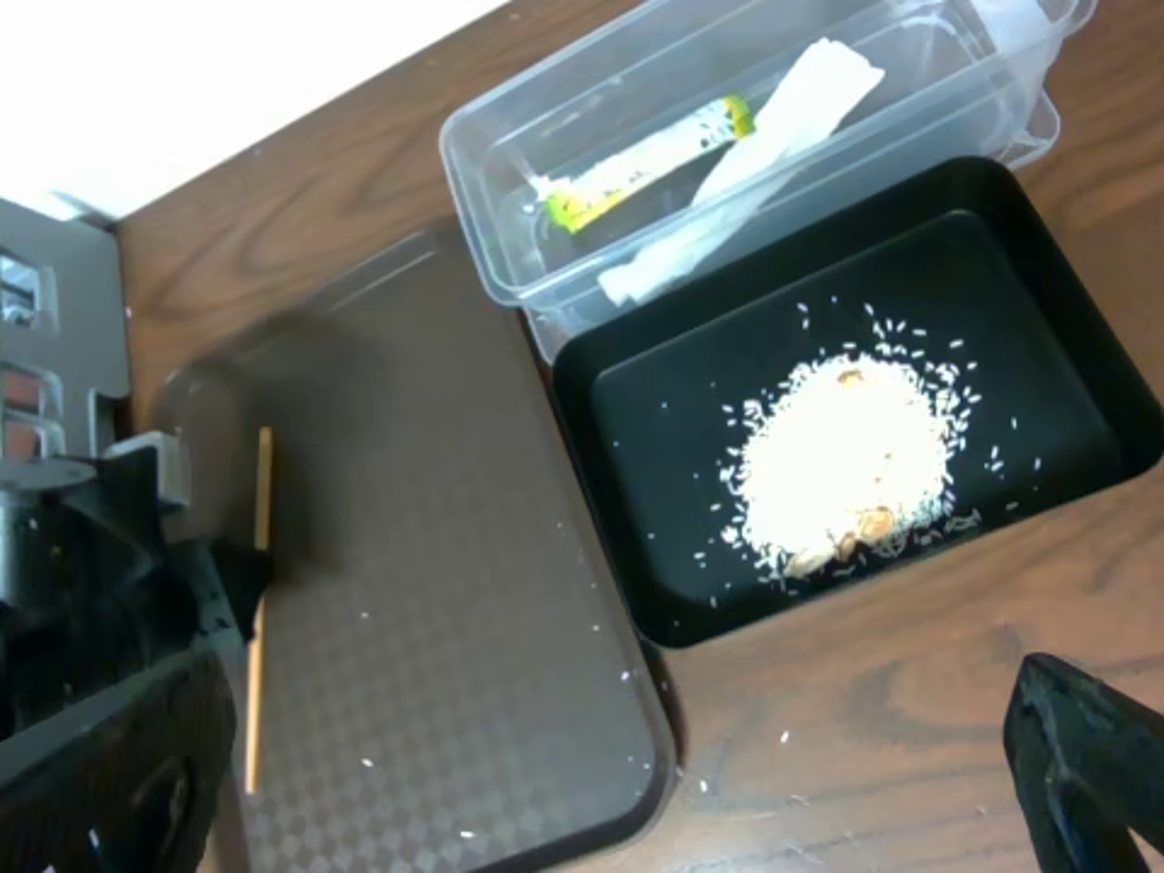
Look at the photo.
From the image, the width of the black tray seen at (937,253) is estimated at 19.1 cm.
